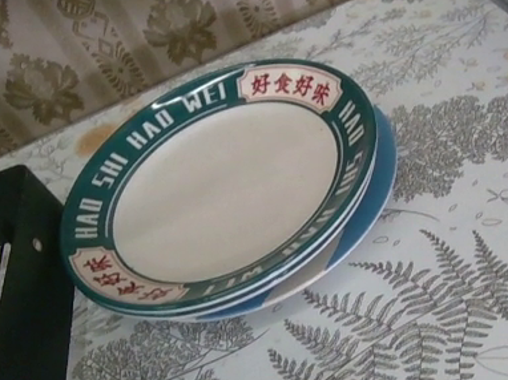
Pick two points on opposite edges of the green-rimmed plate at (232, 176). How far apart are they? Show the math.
True size: about 19.3 cm
Edges: (69, 271), (369, 102)
Size in the image = sqrt((369 - 69)^2 + (271 - 102)^2) = 344 px
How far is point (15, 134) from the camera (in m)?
0.500
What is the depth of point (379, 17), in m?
0.435
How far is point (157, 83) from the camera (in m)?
0.507
